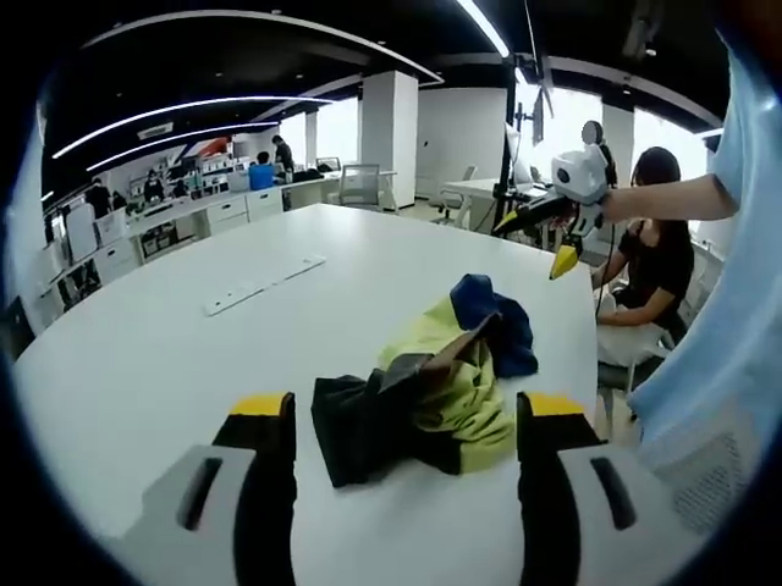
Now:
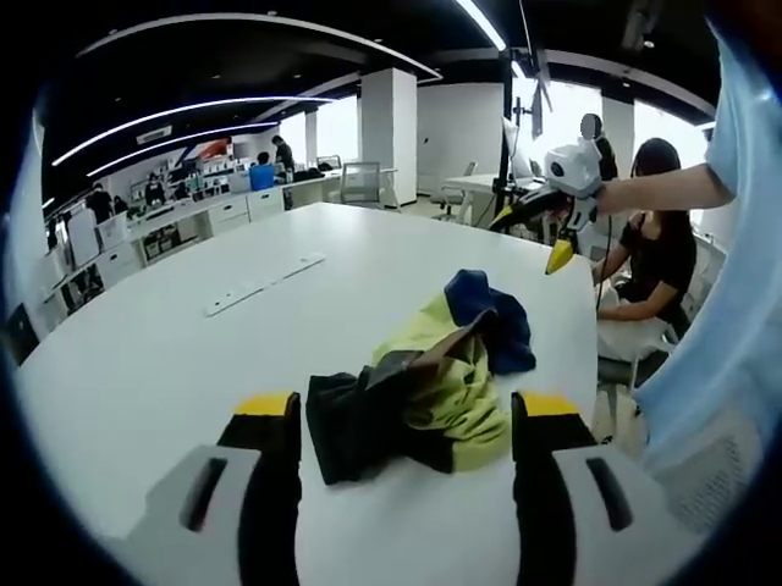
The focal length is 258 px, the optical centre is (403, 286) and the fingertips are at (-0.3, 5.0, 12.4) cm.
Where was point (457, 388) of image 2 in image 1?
[466, 391]
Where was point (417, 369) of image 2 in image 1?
[429, 372]
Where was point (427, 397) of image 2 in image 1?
[436, 400]
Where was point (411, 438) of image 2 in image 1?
[419, 441]
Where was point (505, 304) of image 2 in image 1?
[508, 308]
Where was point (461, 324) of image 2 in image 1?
[466, 327]
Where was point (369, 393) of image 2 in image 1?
[381, 396]
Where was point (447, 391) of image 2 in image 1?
[456, 393]
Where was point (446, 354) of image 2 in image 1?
[456, 357]
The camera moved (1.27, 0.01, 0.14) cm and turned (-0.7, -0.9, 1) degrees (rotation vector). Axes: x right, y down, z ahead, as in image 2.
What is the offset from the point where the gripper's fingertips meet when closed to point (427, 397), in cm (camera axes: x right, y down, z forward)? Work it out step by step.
In image 1: (436, 400)
Lens distortion: too large to triangulate
Depth: about 19.5 cm
Right of the camera: about 1.9 cm
Down from the camera: about 9.0 cm
Offset = (right, down, depth) - fingertips = (1.9, 9.0, 19.5) - (-0.3, 5.0, 12.4) = (2.2, 4.0, 7.1) cm
Between the fingers? no
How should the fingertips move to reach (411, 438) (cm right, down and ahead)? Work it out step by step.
In image 1: (419, 441)
Lens distortion: too large to triangulate
Depth: about 19.8 cm
Right of the camera: about 0.7 cm
Down from the camera: about 13.4 cm
Offset = (right, down, depth) - fingertips = (0.7, 13.4, 19.8) - (-0.3, 5.0, 12.4) = (1.0, 8.4, 7.4) cm
Between the fingers? no
